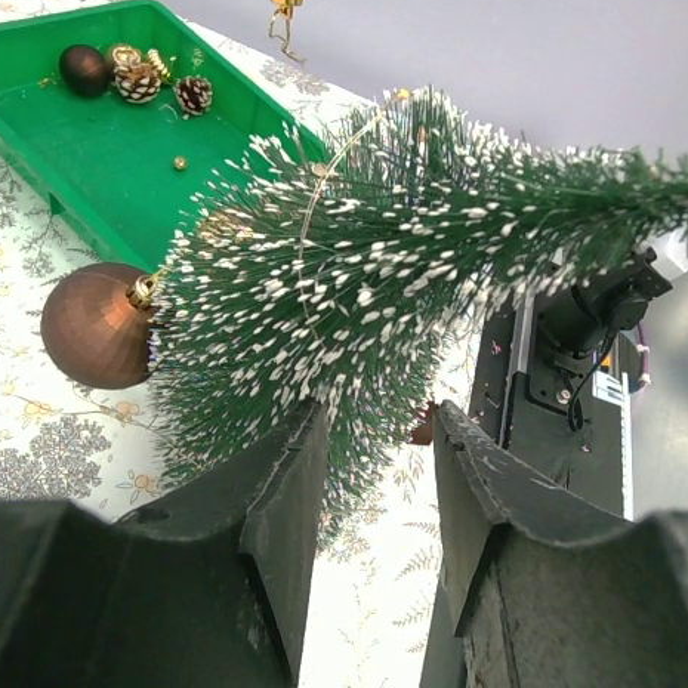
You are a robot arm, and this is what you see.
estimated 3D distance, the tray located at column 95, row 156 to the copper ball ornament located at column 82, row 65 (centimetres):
9.8
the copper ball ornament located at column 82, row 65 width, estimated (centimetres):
4.6
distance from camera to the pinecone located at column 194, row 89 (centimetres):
61.2
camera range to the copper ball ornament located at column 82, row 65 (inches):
22.5
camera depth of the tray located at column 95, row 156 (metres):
0.558
